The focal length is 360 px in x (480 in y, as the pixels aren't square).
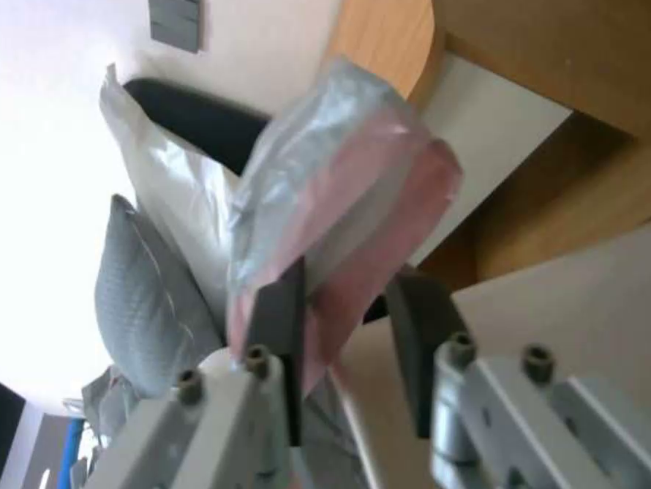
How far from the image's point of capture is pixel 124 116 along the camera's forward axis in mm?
698

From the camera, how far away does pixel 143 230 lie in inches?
27.19

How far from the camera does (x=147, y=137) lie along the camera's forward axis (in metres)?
0.731

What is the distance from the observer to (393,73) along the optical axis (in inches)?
13.70

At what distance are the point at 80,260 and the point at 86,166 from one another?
521 mm

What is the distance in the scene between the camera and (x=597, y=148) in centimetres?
52.7

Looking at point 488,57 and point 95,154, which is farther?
point 95,154

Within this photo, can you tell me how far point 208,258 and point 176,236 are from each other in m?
0.075

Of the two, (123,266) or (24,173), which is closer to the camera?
(123,266)

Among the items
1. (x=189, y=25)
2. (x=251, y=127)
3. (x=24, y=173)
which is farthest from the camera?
(x=24, y=173)

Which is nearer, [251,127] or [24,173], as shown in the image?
[251,127]

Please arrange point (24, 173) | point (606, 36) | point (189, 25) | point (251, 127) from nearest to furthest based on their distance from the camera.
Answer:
point (606, 36)
point (189, 25)
point (251, 127)
point (24, 173)

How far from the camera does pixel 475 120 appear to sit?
13.86 inches

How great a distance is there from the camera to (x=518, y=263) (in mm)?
635

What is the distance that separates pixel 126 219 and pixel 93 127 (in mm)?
301

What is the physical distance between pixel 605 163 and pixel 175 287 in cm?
73.5

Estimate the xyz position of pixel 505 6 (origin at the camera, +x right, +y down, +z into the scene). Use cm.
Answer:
(17.0, -16.8, 33.8)

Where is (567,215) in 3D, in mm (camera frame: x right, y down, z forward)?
(377, -34, 559)

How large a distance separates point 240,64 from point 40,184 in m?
0.710

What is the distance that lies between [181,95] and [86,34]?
18.6 cm

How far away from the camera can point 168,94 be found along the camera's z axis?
751 mm

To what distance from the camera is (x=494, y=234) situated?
69.8 centimetres

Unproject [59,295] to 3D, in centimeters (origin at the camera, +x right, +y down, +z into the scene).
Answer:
(-115.8, 16.6, 151.7)
